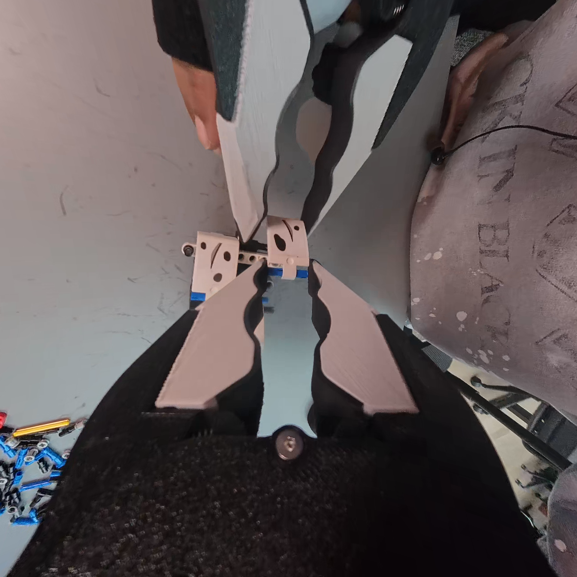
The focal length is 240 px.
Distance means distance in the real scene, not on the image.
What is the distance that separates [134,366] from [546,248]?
272mm

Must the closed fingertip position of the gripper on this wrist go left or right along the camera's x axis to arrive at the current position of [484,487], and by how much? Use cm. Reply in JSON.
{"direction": "right", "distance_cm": 4.0}

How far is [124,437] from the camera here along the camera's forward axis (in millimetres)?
56

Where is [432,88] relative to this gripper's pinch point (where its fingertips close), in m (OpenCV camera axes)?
(0.129, -0.165, 0.064)

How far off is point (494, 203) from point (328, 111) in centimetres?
16.3

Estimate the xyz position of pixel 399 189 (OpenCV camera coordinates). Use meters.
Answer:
(0.114, -0.101, 0.248)

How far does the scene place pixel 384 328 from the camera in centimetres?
8.8

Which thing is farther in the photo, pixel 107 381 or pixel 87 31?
pixel 107 381

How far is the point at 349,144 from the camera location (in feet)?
0.389

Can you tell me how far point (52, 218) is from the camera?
0.169m

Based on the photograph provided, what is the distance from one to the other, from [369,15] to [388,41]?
0.038 ft

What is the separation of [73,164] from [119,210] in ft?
0.116

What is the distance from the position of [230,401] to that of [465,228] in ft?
0.871

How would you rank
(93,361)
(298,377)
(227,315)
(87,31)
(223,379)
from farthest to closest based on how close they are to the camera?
(298,377)
(93,361)
(87,31)
(227,315)
(223,379)

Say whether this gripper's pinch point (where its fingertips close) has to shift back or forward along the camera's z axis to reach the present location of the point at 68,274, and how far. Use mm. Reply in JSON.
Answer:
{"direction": "forward", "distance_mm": 32}

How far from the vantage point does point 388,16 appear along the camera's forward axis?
91 millimetres

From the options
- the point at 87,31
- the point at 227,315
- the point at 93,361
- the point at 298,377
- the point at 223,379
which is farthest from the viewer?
the point at 298,377

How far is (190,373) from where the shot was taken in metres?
0.071

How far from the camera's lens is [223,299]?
10.2 centimetres

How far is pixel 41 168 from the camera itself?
0.157m

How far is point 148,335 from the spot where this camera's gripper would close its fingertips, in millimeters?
158

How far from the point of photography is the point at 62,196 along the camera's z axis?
0.166m

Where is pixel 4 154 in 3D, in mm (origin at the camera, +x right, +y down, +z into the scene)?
(-175, -83, 149)

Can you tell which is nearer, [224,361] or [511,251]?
[224,361]

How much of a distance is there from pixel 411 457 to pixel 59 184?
0.237m

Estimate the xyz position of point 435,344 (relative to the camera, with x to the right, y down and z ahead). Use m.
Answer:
(0.187, 0.071, 0.307)
